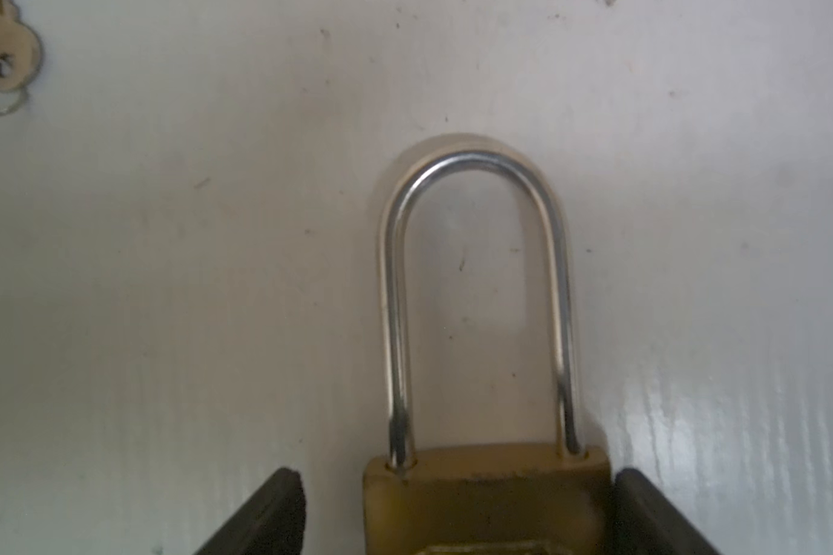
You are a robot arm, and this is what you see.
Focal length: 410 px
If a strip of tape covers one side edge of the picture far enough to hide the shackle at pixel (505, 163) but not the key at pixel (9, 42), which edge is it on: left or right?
Right.
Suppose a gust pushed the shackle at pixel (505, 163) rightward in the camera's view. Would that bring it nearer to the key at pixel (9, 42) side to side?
No.
